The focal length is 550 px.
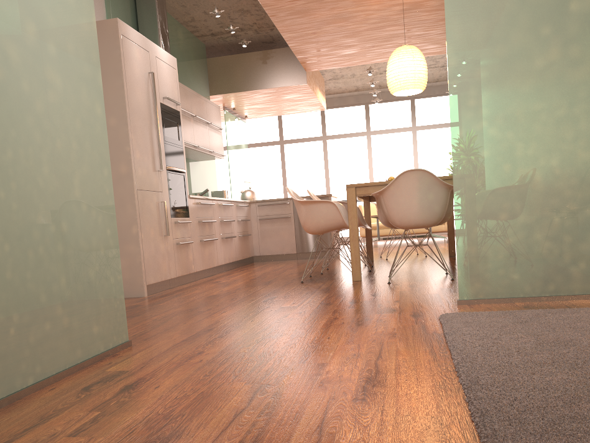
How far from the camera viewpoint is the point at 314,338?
244 centimetres

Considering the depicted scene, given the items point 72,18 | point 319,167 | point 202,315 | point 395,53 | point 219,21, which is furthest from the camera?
point 319,167

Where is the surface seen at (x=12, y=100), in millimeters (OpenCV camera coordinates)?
(-985, -418, 1961)

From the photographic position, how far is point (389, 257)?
7.06 metres

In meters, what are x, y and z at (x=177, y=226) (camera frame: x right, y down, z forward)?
(-1.15, 0.05, 5.39)

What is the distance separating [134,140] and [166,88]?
3.25 feet

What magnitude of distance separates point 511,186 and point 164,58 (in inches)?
147

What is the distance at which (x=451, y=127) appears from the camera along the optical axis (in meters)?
3.05

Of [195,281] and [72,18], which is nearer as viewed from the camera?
[72,18]

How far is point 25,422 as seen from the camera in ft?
5.13

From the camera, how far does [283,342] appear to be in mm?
2399

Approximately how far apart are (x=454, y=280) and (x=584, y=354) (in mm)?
2373

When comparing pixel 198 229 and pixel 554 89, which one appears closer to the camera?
pixel 554 89

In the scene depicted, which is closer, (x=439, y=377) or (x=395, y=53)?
(x=439, y=377)

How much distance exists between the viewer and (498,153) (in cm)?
300

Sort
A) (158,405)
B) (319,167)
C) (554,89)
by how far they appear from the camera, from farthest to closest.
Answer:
(319,167), (554,89), (158,405)

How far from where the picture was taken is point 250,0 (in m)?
7.33

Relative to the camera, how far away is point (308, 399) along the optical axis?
1583 mm

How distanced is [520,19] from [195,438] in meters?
2.70

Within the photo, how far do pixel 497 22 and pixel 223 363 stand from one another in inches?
89.6

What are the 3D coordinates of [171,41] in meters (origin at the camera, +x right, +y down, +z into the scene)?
(-1.63, -2.37, 7.54)

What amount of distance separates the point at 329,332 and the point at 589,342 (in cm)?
109

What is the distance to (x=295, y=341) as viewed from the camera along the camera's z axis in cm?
241
